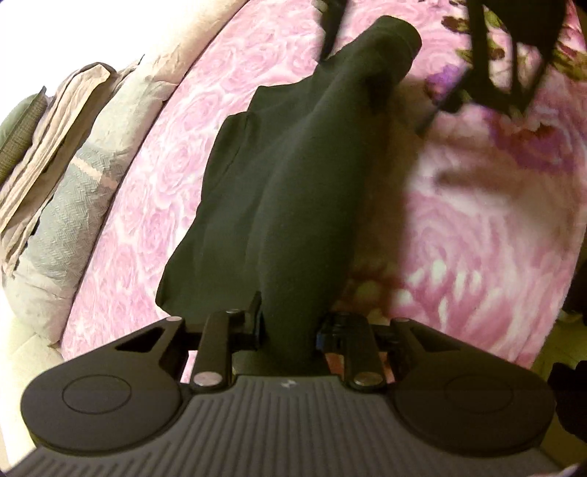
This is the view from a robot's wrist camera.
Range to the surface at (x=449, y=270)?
0.19m
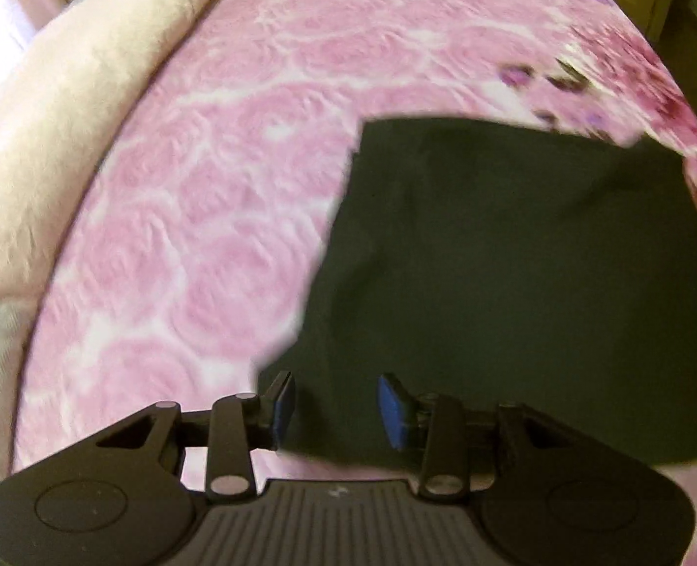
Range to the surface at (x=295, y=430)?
0.21m
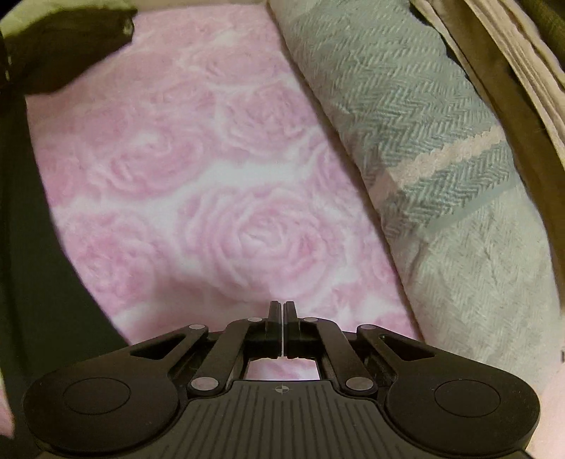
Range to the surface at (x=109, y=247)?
0.16m
